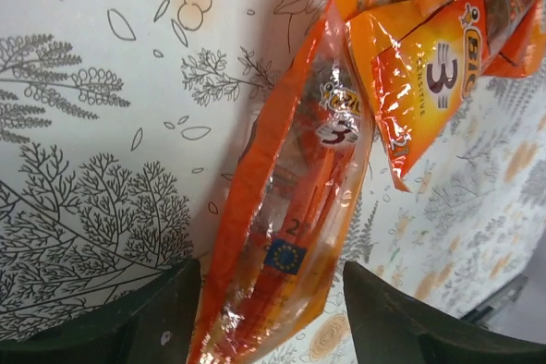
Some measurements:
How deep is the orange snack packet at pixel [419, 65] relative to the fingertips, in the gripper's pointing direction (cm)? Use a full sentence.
Along where the gripper points, the separation between its tips and the orange snack packet at pixel [419, 65] is 5.7 centimeters.
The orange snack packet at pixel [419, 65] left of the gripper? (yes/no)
No
